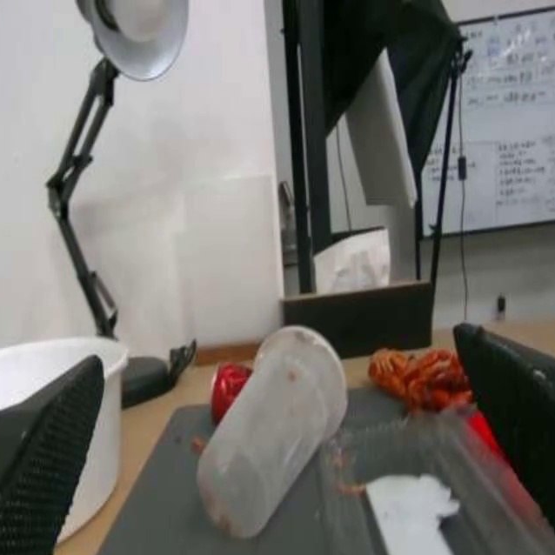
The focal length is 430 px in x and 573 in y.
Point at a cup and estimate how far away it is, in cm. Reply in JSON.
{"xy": [277, 431], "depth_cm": 30.2}
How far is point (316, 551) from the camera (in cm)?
26.8
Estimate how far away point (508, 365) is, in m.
0.097
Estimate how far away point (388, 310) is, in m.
0.630
